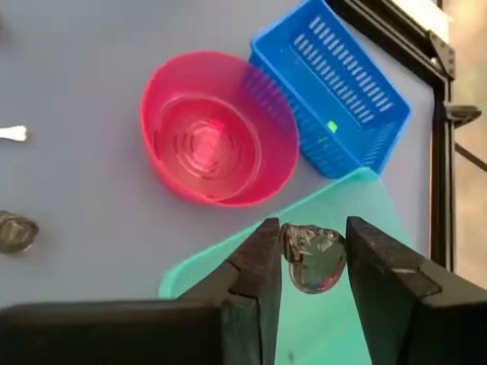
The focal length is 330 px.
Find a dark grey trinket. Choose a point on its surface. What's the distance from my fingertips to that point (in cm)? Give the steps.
Where the fingertips would meet: at (310, 238), depth ≈ 10.9 cm
Dark grey trinket: at (312, 258), depth ≈ 9.7 cm
Forward = object depth − fingertip depth = 9.7 − 10.9 = -1.2 cm
Right of the fingertips ≈ 0.0 cm
Down from the fingertips ≈ 0.4 cm
Distance = √(forward² + right² + down²) = √((-1.2)² + 0.0² + 0.4²) = 1.3 cm
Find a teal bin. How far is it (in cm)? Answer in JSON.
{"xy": [300, 303], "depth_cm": 27.2}
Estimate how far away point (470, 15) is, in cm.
278.8
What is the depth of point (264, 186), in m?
0.26
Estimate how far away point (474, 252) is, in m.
1.83
